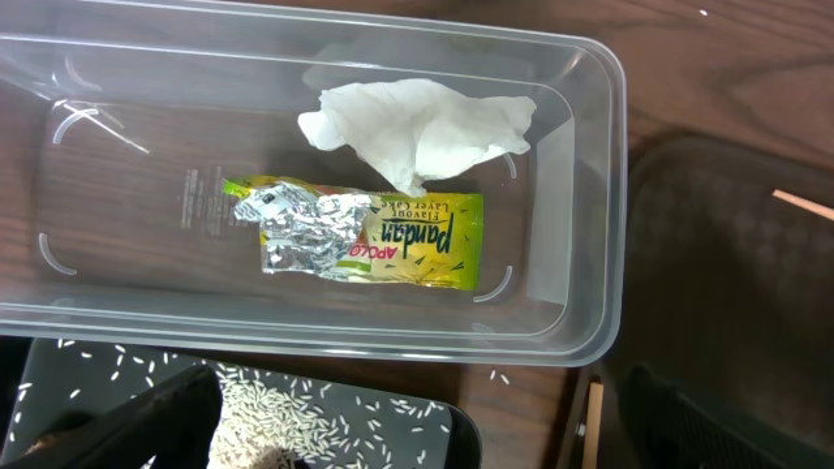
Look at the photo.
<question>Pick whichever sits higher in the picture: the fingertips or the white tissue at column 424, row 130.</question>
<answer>The white tissue at column 424, row 130 is higher in the picture.</answer>
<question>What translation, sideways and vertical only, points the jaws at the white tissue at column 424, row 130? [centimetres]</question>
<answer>The planar move that aligns the end effector with the white tissue at column 424, row 130 is 0.2 cm to the right and 2.7 cm up.</answer>
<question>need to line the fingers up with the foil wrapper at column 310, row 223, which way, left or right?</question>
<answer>To line up with the foil wrapper at column 310, row 223, the gripper must shift left.</answer>
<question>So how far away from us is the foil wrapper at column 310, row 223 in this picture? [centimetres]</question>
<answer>The distance from the camera to the foil wrapper at column 310, row 223 is 22.0 cm.</answer>
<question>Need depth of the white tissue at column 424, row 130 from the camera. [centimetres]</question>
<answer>In this image, the depth of the white tissue at column 424, row 130 is roughly 20.6 cm.</answer>
